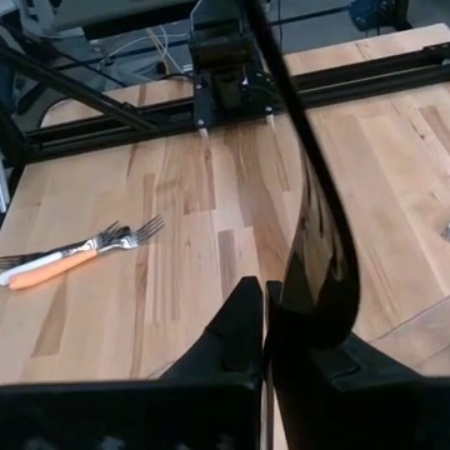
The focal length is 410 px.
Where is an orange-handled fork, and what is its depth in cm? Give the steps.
Position in the image: (34, 276)
Edge pixels: (11, 287), (163, 224)
Span in pixels = √((163 - 11)² + (287 - 224)²) = 165 px
True span ≈ 20.2 cm
Depth = focal length · true span / span in pixels = 410 · 20.2 / 165 = 50.2 cm
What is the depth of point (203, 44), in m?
0.552
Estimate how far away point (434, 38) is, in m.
0.694
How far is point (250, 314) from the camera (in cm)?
8.1
